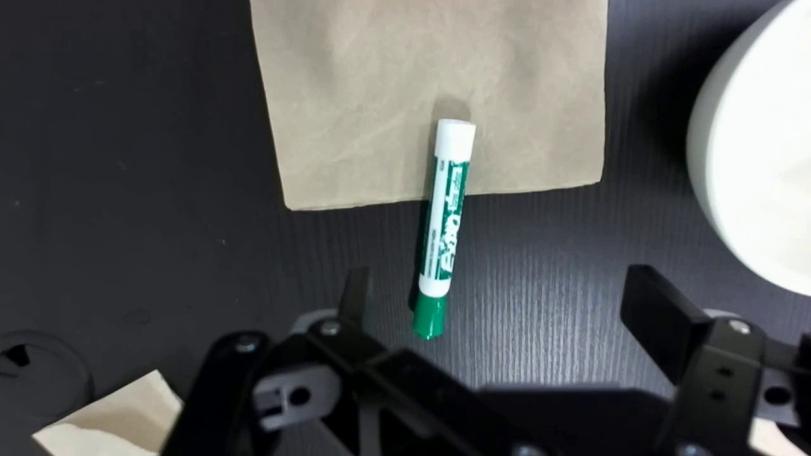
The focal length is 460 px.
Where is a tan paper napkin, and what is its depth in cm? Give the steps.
Location: (381, 114)
Edges: (267, 105), (604, 105)
Apparent size = 604 - 267 = 337 px
Actual size ≈ 16.2 cm
Distance from the camera = focal length · actual size / apparent size = 460 · 16.2 / 337 = 22.1 cm
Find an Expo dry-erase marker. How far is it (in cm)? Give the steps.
Location: (443, 221)
Edges: (424, 227), (458, 232)
Apparent size = √((458 - 424)² + (232 - 227)²) = 34 px
Actual size ≈ 1.7 cm
Distance from the camera = focal length · actual size / apparent size = 460 · 1.7 / 34 = 23.0 cm
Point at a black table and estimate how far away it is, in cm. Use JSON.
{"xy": [146, 189], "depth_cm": 24.9}
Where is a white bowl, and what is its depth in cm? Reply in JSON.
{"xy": [718, 145], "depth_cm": 17.5}
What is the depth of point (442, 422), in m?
0.08
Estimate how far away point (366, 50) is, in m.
0.22
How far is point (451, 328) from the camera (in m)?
0.27
